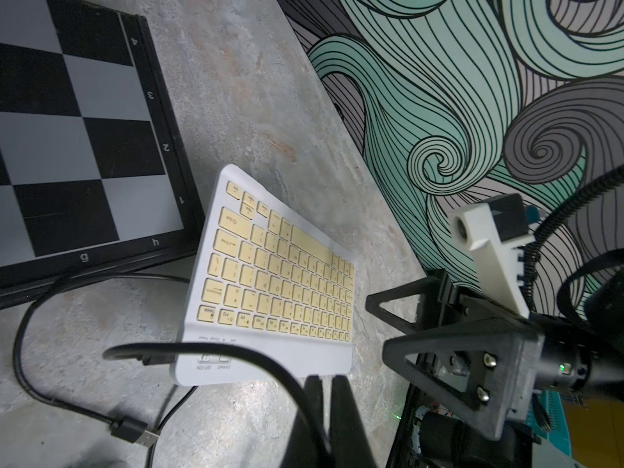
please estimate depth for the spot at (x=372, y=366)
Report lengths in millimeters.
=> 378 millimeters
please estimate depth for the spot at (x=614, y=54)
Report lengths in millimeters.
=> 298 millimeters
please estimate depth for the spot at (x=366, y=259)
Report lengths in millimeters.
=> 414 millimeters
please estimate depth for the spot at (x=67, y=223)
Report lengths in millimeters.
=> 168 millimeters
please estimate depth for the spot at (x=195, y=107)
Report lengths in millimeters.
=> 278 millimeters
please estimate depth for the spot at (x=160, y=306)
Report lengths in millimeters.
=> 225 millimeters
